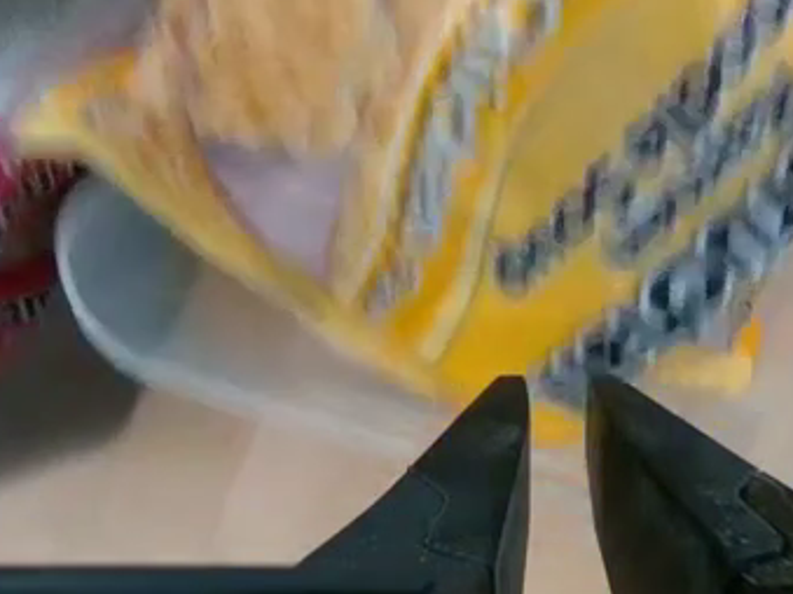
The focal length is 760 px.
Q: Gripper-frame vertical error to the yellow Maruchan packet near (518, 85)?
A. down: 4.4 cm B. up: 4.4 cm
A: B.
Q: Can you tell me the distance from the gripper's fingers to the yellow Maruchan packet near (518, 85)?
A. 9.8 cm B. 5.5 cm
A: B.
